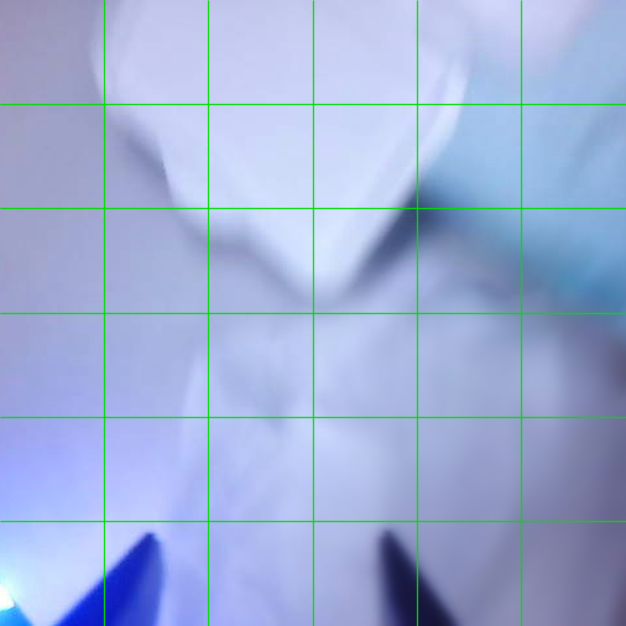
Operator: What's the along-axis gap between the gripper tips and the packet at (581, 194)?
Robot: 6.2 centimeters
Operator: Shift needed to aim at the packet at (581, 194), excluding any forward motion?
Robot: 6.3 centimeters right, 3.6 centimeters up
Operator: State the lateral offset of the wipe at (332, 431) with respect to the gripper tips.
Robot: 0.9 centimeters right
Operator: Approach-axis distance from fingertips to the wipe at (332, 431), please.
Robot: 6.9 centimeters
